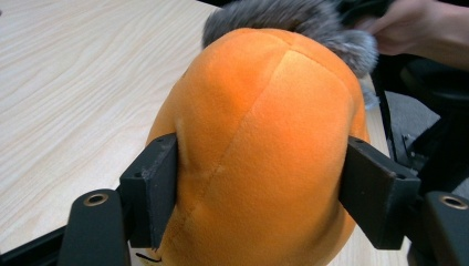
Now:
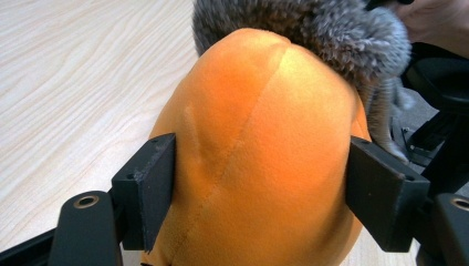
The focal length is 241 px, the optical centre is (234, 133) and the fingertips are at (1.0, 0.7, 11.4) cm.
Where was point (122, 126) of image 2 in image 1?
[132, 114]
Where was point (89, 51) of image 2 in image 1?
[101, 48]
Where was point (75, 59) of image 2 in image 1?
[89, 54]
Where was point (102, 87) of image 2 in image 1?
[113, 79]
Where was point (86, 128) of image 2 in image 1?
[99, 115]
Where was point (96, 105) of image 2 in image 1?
[108, 95]
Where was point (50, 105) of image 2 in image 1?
[65, 95]
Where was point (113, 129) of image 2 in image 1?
[123, 116]
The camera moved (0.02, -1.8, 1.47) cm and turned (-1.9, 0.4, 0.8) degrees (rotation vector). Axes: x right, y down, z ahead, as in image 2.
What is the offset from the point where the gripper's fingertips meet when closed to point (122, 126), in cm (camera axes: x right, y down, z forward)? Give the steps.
Same point in image 1: (132, 114)
Lens distortion: small
Without the rotation = (132, 114) rotated by (1.9, -0.4, -0.8) degrees = (129, 107)
Shift in y = 107 - 126 = -19 px
Pixels from centre = 107 - 133 = -26 px
Depth = (focal length * move down - pixels from centre * move ahead) / shift = (241 * (-1.8) - (-26) * 1.47) / (-19) = (-433.8 - (-38.22)) / (-19) = -395.58 / (-19) = 20.8 cm
Right of the camera ~ -9.8 cm
Down from the camera ~ -0.5 cm
From the fingertips = (right, down, depth) - fingertips = (-9.8, -0.5, 20.8) - (1.0, 0.7, 11.4) = (-10.8, -1.2, 9.4) cm
Is that point where the fingertips would close? no
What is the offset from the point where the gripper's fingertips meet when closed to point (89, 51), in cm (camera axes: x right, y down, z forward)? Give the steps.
Same point in image 1: (101, 48)
Lens distortion: small, but the point shifts too little to triangulate reliably
Depth ~ 27.2 cm
Right of the camera ~ -16.6 cm
Down from the camera ~ -9.3 cm
From the fingertips = (right, down, depth) - fingertips = (-16.6, -9.3, 27.2) - (1.0, 0.7, 11.4) = (-17.6, -10.0, 15.8) cm
Is that point where the fingertips would close? no
